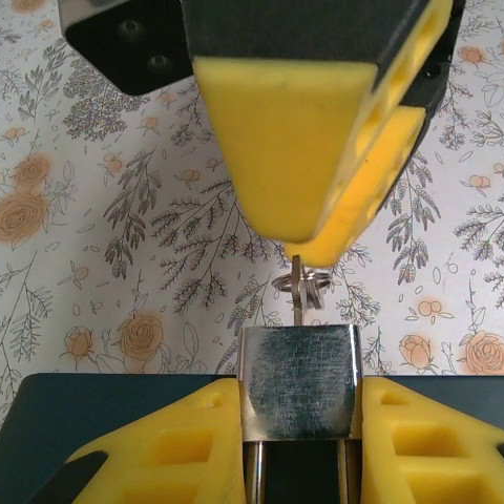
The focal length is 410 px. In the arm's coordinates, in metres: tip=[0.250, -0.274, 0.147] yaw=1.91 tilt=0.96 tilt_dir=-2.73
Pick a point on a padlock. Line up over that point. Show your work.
Padlock: pixel (300, 378)
Spot straight below the gripper: (301, 402)
Gap right in the image ~ 0.000 m
Gap up in the image ~ 0.004 m
Image right, in the arm's axes = (cos(yaw), sin(yaw)) = (cos(1.91), sin(1.91)) = (-0.333, 0.943)
Image up, in the arm's axes = (-sin(yaw), cos(yaw)) = (-0.943, -0.333)
Move = gap right * image right + gap up * image up = 0.000 * (-0.333, 0.943) + 0.004 * (-0.943, -0.333) = (-0.004, -0.001) m
New position = tip + move = (0.250, -0.274) + (-0.004, -0.001) = (0.246, -0.275) m
Distance to move = sqrt((-0.004)**2 + (-0.001)**2) = 0.004 m
Already lined up (within 0.02 m)? 0.004 < 0.02, so yes
